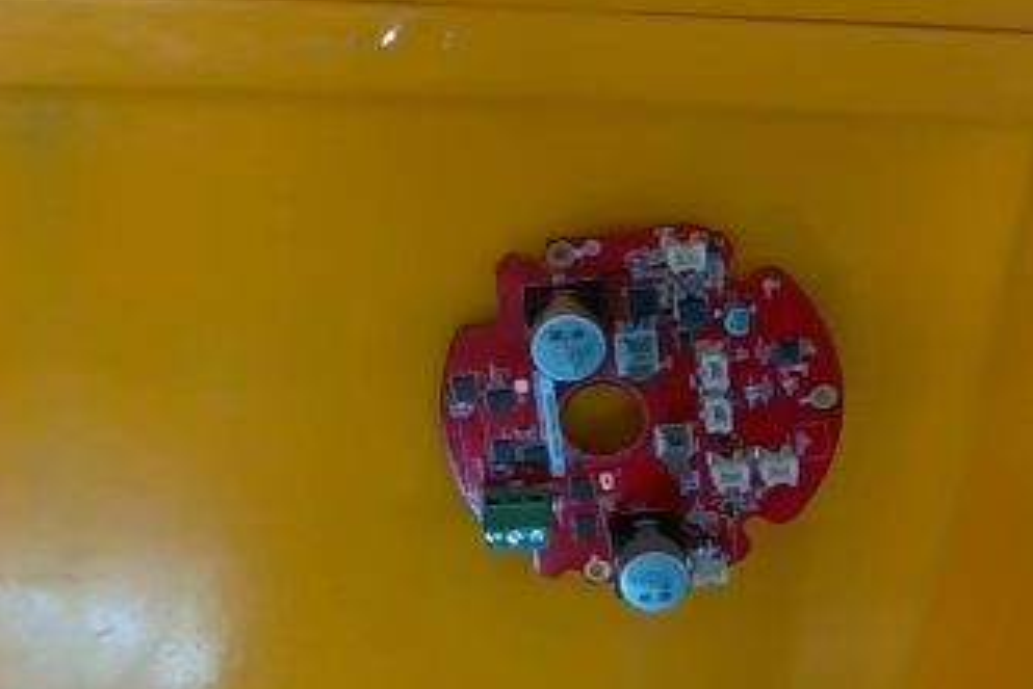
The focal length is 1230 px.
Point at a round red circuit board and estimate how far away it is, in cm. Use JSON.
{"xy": [644, 409], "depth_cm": 28.1}
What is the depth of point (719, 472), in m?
0.282
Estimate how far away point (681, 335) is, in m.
0.273
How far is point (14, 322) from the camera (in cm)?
27.5
